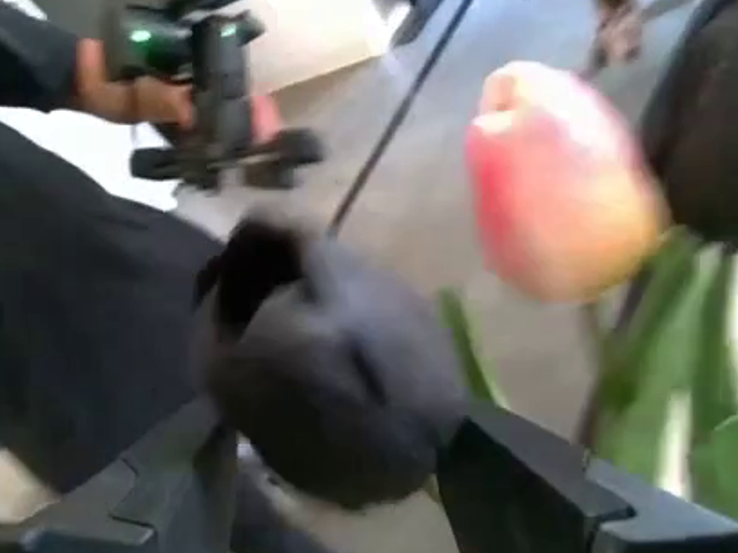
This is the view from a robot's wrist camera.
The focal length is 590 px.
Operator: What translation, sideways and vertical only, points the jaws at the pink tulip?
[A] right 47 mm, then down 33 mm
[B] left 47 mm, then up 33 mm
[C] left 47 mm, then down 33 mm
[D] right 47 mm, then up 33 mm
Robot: [D]
